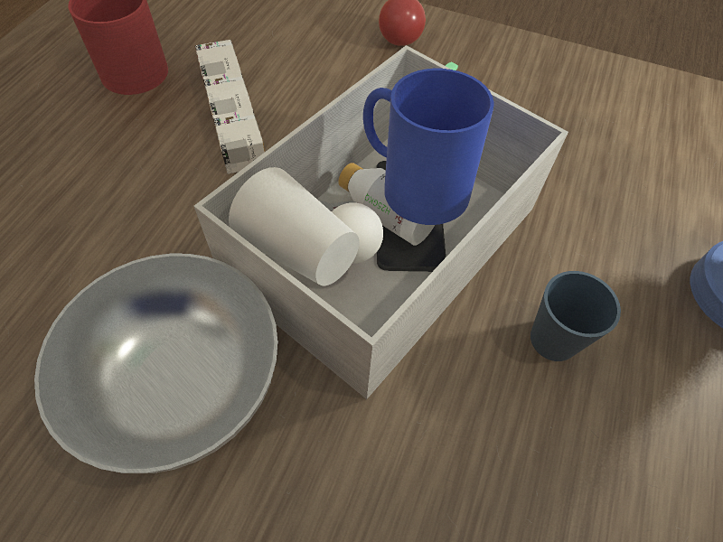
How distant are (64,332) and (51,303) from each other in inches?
3.77

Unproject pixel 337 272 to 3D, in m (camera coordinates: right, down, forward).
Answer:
(-0.020, 0.001, 0.464)

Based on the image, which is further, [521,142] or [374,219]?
[521,142]

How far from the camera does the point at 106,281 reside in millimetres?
492

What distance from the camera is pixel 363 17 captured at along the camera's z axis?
82.1cm

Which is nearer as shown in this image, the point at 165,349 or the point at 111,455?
the point at 111,455

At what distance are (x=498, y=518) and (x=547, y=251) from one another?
0.937ft

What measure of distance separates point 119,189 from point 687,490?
2.131 ft

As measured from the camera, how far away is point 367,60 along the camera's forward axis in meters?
0.768

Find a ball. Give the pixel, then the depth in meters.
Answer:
(401, 21), 0.735 meters

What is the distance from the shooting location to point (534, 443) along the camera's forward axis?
1.601 ft

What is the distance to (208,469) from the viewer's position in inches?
18.42

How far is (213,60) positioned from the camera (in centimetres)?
69.7

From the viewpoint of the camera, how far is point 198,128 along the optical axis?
0.686m

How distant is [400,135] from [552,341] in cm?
23.0

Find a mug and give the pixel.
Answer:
[429,155]

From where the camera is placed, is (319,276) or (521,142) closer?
(319,276)

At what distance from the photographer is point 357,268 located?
578 mm

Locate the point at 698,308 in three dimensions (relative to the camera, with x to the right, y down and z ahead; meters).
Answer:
(0.351, 0.039, 0.567)
